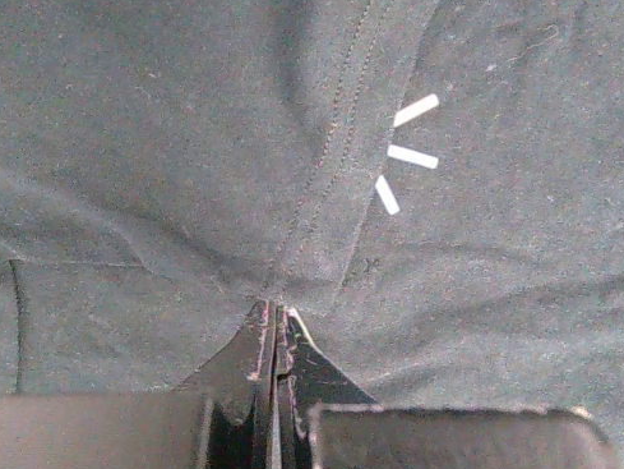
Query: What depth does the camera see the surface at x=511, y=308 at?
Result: The camera is 17.9 centimeters from the surface at x=511, y=308.
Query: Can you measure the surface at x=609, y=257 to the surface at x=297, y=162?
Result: About 11.3 centimeters apart.
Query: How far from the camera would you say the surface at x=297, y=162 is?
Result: 15.6 centimeters or so.
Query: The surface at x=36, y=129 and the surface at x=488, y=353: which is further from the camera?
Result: Probably the surface at x=488, y=353.
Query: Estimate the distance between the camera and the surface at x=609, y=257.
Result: 17.7 centimeters, roughly.
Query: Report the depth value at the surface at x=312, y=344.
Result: Somewhere near 11.2 centimeters.
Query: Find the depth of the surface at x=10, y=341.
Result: I'd say 16.9 centimeters.
